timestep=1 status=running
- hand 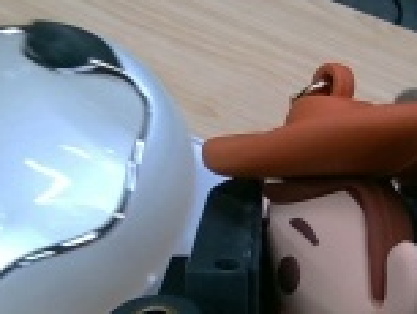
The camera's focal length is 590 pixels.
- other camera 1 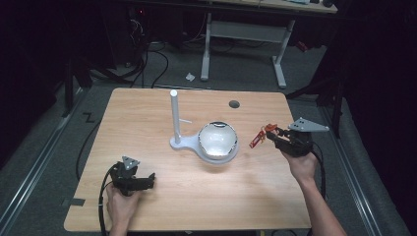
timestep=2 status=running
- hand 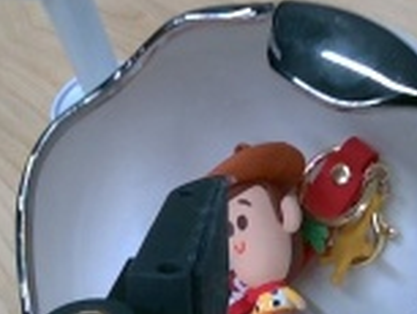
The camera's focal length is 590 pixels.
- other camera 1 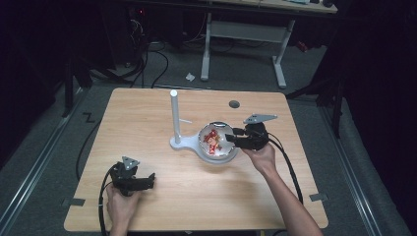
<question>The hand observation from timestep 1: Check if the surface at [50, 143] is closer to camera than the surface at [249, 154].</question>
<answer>No.</answer>
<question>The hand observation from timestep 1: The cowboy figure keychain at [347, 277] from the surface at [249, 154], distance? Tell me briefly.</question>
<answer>Just about 0.9 inches.</answer>
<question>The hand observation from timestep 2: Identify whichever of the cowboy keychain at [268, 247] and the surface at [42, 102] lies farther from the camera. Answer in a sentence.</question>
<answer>The surface at [42, 102] is more distant.</answer>
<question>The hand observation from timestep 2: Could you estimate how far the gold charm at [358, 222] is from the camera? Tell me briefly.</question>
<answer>Depth: 7.6 inches.</answer>
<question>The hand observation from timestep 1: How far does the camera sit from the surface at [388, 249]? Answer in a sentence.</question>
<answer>It's about 3.2 inches away.</answer>
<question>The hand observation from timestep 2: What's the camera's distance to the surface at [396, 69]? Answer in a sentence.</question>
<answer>I'd say 4.9 inches.</answer>
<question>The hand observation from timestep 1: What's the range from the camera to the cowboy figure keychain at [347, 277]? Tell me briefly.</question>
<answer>3.3 inches from the camera.</answer>
